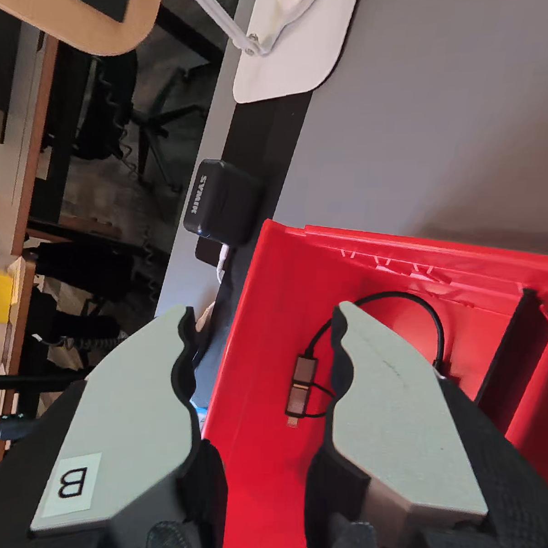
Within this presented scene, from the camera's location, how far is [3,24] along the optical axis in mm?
1845

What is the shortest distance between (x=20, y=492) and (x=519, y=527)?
0.282 ft

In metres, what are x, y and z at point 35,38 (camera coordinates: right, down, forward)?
(-0.865, -0.823, 1.479)

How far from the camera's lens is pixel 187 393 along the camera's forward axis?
92 mm

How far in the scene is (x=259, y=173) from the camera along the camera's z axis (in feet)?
1.398

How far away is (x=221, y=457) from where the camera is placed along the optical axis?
246mm

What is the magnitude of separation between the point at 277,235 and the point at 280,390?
0.379ft

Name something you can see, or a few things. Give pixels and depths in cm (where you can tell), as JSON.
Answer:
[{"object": "red bin", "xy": [443, 268]}, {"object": "thin black cable", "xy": [438, 325]}, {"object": "small grey metal connector", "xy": [301, 386], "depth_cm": 26.8}, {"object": "black charger block", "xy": [220, 202], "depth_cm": 38.3}]

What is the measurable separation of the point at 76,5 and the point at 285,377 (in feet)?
1.007

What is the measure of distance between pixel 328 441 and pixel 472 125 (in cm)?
26.5

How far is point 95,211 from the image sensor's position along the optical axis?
3.087 meters

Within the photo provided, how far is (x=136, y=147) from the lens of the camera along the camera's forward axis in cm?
258.6

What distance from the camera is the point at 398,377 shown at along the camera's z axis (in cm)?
8.9

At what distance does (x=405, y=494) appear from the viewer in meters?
0.059

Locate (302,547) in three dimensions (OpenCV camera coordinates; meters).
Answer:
(0.020, 0.187, 0.222)
